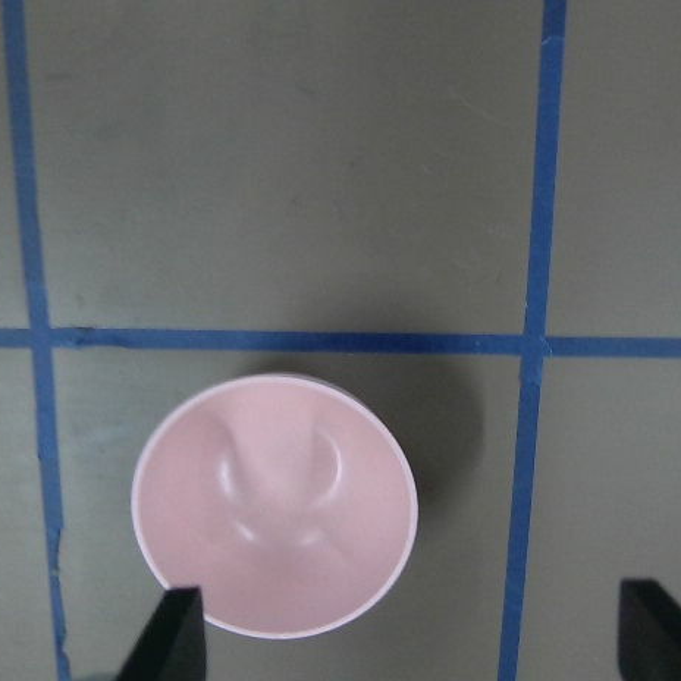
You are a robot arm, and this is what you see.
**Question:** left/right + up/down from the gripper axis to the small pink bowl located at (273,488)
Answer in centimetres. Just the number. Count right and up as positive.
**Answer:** -5.4, -2.6

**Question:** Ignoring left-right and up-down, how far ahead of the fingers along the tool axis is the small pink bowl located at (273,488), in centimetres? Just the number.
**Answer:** 17.3

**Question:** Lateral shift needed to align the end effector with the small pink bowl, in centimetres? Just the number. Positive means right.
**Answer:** -5.4

